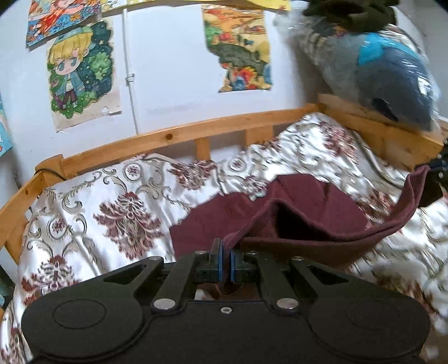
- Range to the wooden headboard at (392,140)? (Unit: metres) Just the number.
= 0.528
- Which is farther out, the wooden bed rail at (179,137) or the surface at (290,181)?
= wooden bed rail at (179,137)
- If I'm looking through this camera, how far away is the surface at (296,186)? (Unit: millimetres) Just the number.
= 526
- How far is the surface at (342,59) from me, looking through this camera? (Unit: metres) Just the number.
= 0.522
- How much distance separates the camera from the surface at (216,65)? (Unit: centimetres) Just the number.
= 66.0
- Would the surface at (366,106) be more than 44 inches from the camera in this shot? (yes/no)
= No
